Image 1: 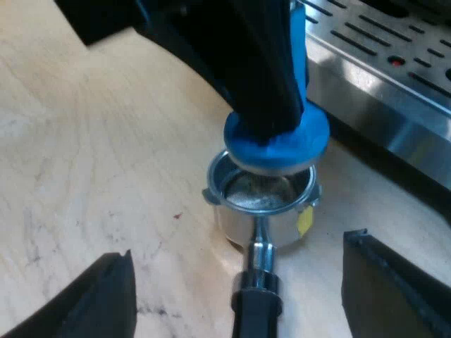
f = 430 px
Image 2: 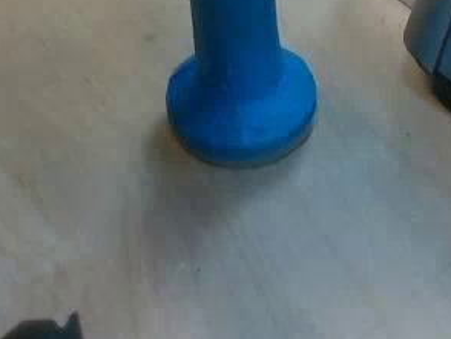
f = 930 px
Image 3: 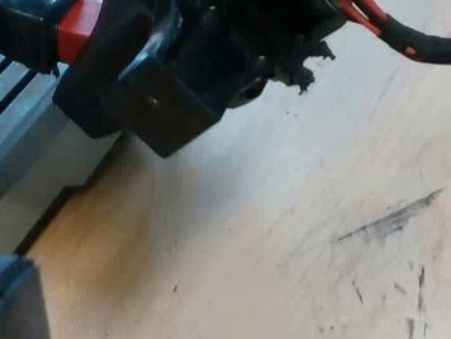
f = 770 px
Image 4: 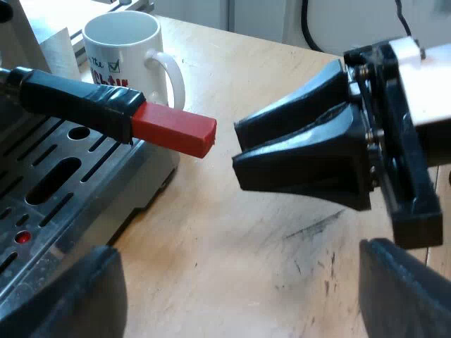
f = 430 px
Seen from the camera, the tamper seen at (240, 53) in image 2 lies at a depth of 28.5 centimeters.
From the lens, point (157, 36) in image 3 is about 16.3 centimeters away.
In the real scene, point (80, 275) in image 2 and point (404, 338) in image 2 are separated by 9.7 centimeters, point to point.
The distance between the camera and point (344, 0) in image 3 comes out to 18.7 centimeters.
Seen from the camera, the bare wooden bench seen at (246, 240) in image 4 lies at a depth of 37.6 centimeters.
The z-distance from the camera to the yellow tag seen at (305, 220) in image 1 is 22.6 centimeters.
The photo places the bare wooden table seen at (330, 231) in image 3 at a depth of 38.4 centimeters.
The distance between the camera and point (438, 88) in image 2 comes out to 32.5 centimeters.
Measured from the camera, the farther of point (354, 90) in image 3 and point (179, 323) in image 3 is point (354, 90) in image 3.
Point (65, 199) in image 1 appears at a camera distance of 27.1 centimeters.
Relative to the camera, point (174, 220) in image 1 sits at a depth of 26.2 centimeters.
